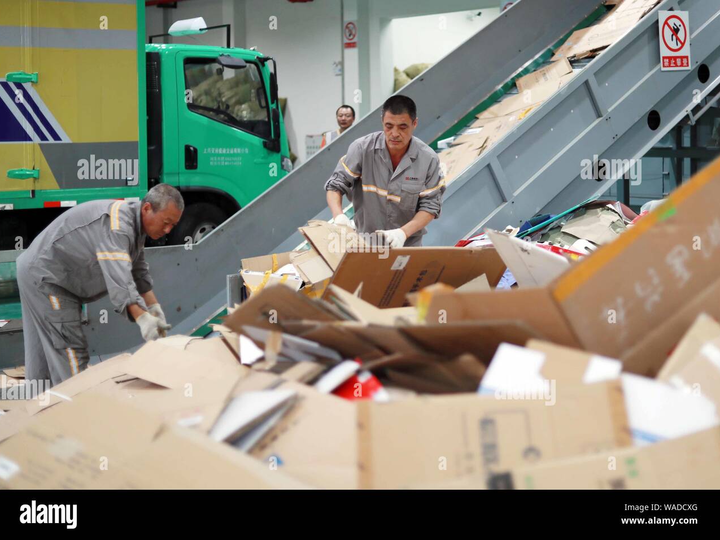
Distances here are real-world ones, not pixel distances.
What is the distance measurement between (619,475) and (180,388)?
4.18ft

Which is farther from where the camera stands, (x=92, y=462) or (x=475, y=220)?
(x=475, y=220)

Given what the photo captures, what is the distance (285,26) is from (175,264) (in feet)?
28.5

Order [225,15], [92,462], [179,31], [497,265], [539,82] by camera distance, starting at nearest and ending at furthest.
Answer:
[92,462] < [497,265] < [539,82] < [179,31] < [225,15]

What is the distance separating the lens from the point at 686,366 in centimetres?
153

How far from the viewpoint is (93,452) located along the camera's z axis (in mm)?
1623

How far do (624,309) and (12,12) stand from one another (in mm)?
5207

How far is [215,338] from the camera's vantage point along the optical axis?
2.55 meters

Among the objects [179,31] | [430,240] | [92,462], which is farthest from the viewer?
[179,31]

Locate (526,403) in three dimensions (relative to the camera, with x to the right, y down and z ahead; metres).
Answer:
(0.32, 0.26, 1.43)

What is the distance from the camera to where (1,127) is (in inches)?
213

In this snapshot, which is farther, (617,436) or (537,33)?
(537,33)

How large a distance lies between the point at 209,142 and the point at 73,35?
160cm

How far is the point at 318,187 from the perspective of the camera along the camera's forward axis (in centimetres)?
539

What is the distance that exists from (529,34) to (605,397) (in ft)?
16.9

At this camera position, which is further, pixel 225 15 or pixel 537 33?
pixel 225 15

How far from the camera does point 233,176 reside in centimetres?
704

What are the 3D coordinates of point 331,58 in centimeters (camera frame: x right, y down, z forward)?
(-46, -343, 1198)

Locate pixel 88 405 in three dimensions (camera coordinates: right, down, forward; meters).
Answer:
(-0.65, 0.33, 1.77)

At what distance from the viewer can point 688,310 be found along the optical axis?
1.73 meters

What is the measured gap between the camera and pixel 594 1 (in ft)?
20.1

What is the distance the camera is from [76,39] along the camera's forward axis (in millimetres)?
5594

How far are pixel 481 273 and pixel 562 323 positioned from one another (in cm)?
143
